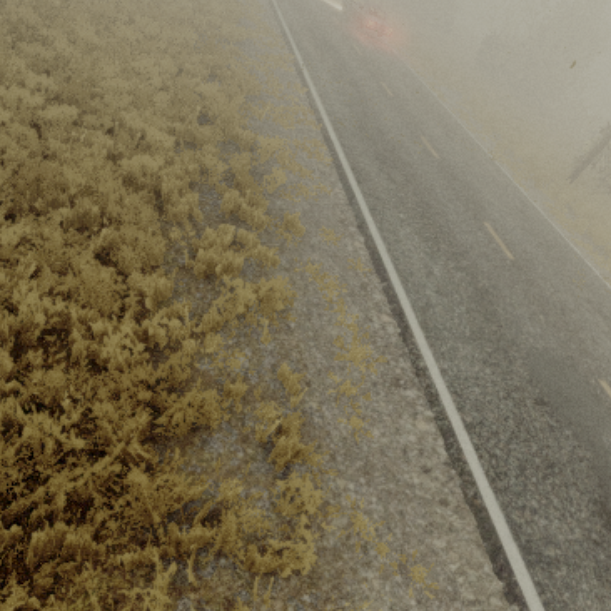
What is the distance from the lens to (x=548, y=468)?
23.4ft

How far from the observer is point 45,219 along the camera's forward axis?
7.11 metres

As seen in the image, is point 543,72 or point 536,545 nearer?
point 536,545

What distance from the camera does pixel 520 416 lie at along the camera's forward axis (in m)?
7.70

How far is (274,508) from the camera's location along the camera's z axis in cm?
554

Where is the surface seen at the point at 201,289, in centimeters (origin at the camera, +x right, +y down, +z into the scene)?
(-139, -26, 747)

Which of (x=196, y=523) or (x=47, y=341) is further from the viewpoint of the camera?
(x=47, y=341)

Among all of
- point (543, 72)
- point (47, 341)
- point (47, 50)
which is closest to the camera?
point (47, 341)

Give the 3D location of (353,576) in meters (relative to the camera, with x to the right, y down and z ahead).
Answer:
(0.47, 2.47, 5.34)

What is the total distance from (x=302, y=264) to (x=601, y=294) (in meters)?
8.17

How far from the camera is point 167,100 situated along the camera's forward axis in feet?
37.6

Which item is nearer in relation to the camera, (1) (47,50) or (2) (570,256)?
(1) (47,50)

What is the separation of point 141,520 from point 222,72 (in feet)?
38.9

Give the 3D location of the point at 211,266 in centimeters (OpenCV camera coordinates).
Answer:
(-130, -60, 769)

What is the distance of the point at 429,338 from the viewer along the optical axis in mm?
8367

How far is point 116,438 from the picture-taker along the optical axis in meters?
5.08

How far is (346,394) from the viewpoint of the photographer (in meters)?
7.00

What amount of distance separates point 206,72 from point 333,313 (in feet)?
26.9

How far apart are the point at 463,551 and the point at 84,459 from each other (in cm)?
392

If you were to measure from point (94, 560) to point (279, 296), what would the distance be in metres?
3.49

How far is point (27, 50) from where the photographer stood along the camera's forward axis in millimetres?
10105

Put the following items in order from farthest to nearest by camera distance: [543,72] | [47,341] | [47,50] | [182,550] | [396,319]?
[543,72] > [47,50] > [396,319] > [47,341] > [182,550]
